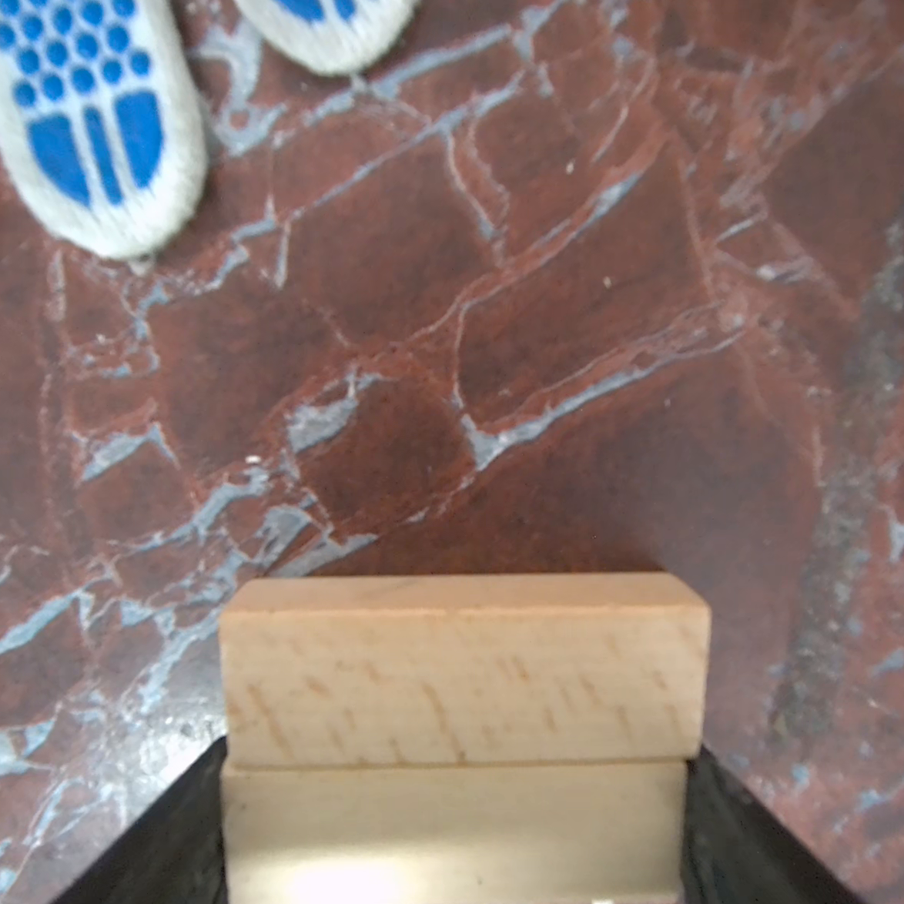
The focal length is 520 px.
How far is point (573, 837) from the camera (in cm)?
8.3
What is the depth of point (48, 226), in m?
0.079
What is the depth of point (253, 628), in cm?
7.8
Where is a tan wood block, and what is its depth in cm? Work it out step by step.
Location: (480, 668)
Edge pixels: (222, 674), (707, 665)
Size in pixels = sqrt((707 - 222)^2 + (674 - 665)^2) = 485 px
Physical size: about 7.4 cm
Depth = focal length * physical size / size in pixels = 520 * 7.4 / 485 = 7.9 cm
